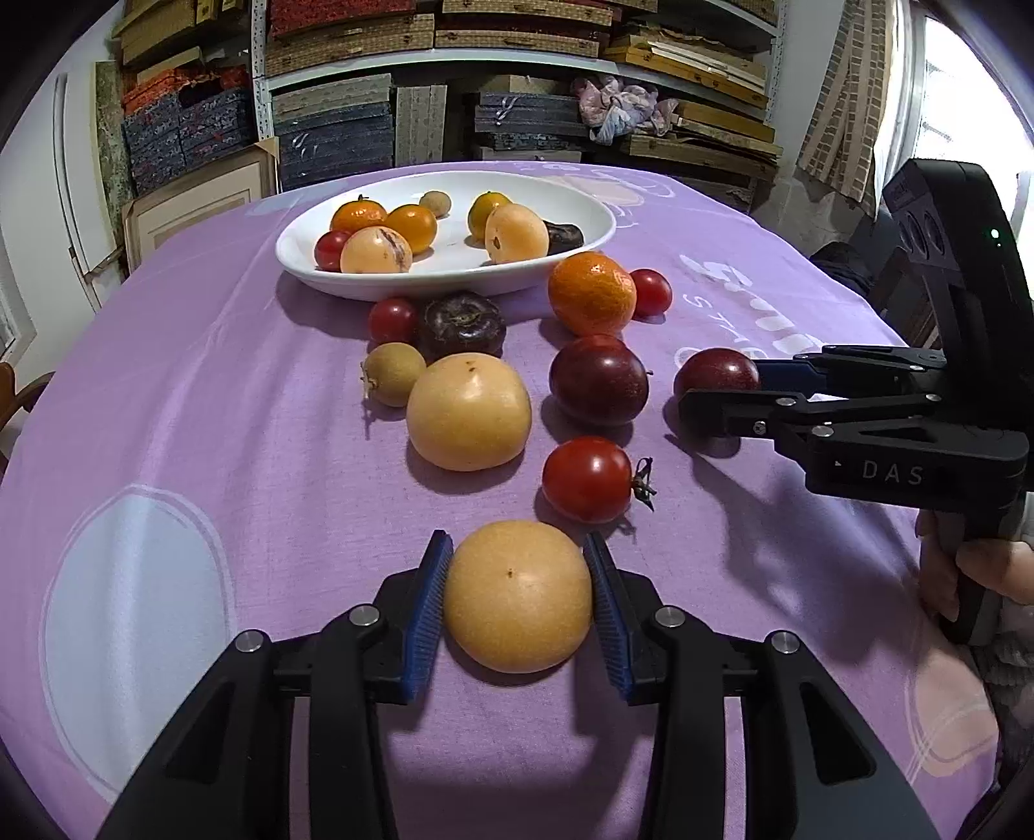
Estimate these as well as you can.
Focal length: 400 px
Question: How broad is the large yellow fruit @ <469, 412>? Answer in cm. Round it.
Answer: 4

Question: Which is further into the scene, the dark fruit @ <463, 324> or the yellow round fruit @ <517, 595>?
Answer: dark fruit

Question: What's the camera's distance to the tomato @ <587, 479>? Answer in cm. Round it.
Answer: 12

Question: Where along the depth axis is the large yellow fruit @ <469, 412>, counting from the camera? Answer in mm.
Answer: 129

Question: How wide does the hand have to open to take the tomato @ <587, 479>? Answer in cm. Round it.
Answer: 4

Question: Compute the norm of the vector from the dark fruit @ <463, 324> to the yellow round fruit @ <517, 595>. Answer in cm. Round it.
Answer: 13

